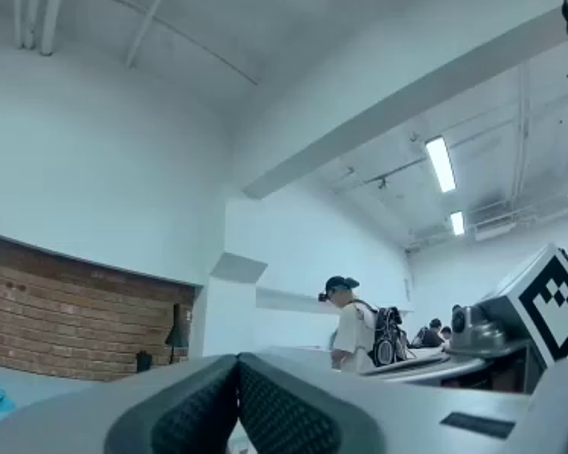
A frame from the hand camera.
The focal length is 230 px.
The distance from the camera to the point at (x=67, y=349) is 0.78 meters.
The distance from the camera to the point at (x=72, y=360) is 0.78 meters.
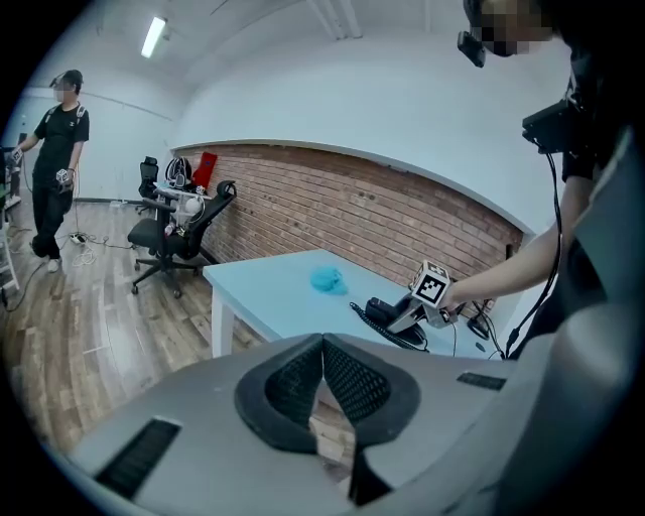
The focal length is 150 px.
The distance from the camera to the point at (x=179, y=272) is 1.21 meters.
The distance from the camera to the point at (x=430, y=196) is 0.77 meters.
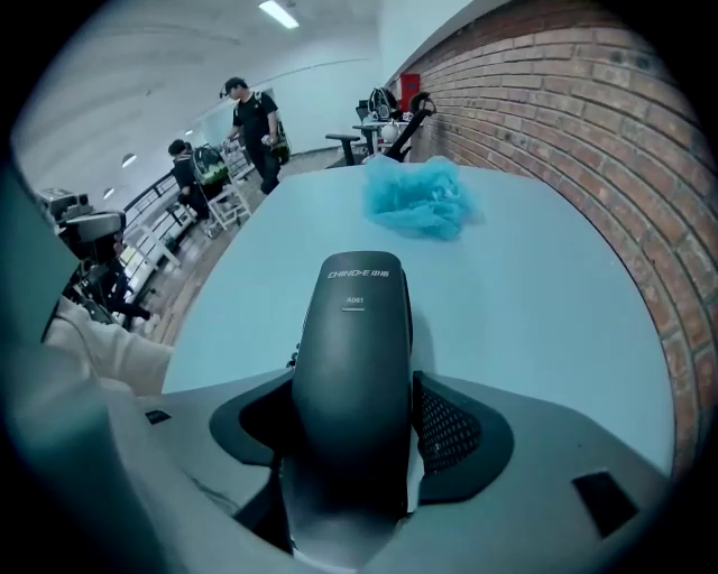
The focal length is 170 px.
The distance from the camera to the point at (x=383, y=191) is 0.19 meters.
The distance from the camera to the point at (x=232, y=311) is 0.16 meters.
